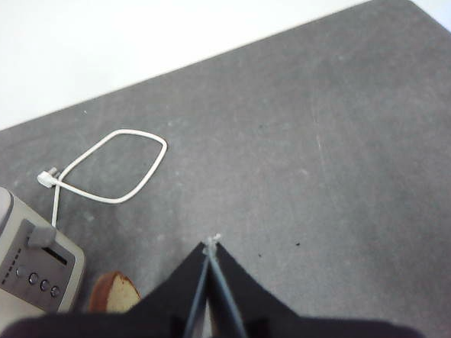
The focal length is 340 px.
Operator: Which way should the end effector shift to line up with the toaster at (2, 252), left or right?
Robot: left
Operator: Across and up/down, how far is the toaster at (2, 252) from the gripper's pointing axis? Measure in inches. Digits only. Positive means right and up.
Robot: [-9.1, -5.3]
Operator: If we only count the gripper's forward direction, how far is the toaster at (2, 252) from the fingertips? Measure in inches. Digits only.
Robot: 8.2
